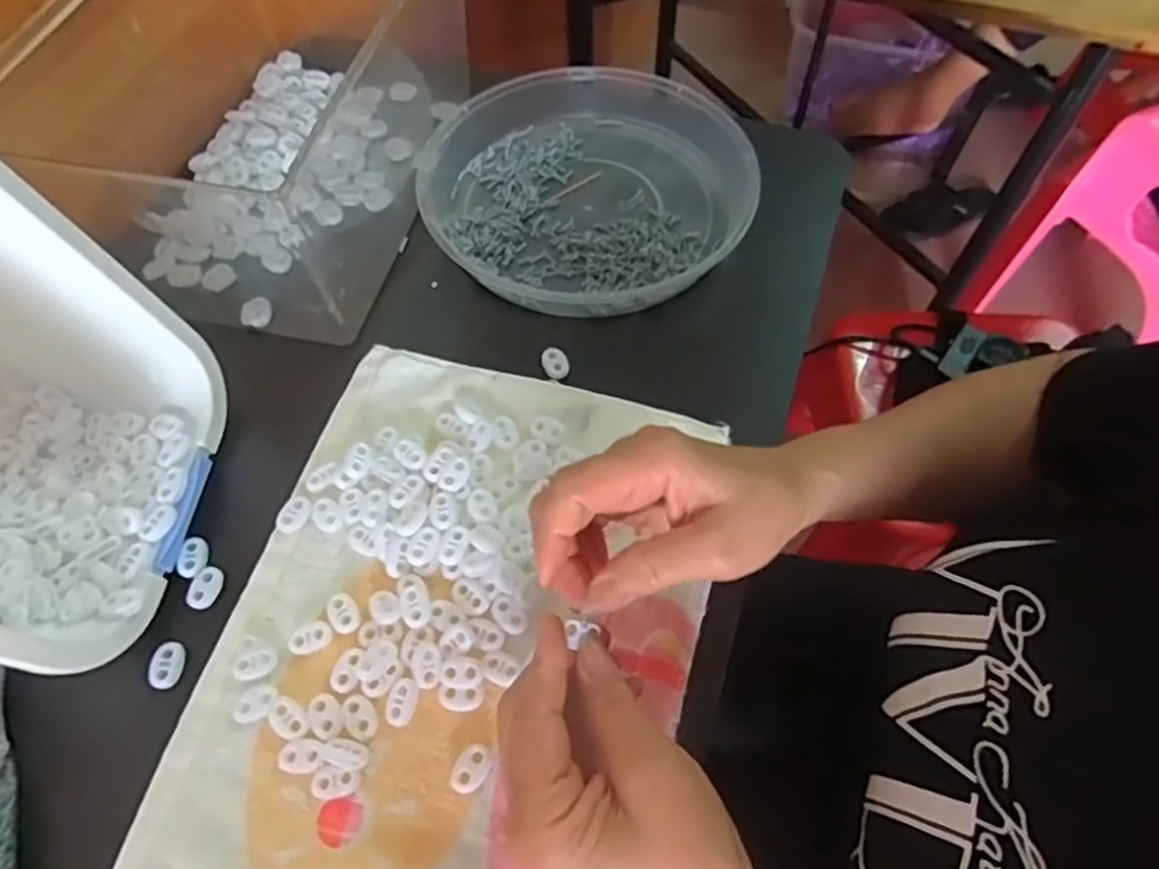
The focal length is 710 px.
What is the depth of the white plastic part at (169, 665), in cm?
36.6
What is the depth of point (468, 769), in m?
0.334
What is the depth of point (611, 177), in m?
0.493
